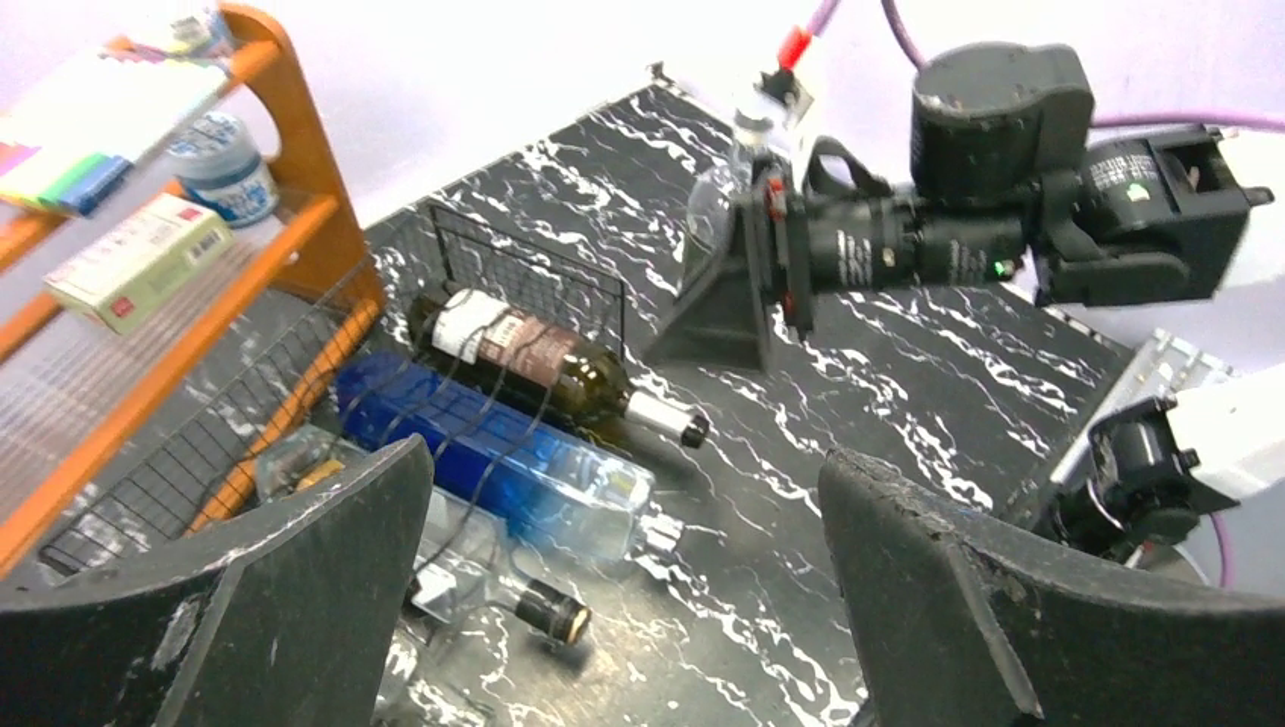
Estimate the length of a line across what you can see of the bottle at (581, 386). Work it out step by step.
True size ≈ 29.5 cm
Endpoints: (410, 311), (703, 439)
Apparent size = √((703 - 410)² + (439 - 311)²) = 320 px
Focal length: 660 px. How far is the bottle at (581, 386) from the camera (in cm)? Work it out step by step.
Depth = focal length · true size / apparent size = 660 · 29.5 / 320 = 60.8 cm
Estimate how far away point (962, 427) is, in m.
0.633
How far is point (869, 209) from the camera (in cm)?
35.0
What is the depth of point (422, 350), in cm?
61.6
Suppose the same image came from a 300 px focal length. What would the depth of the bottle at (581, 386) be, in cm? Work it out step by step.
Depth = focal length · true size / apparent size = 300 · 29.5 / 320 = 27.7 cm
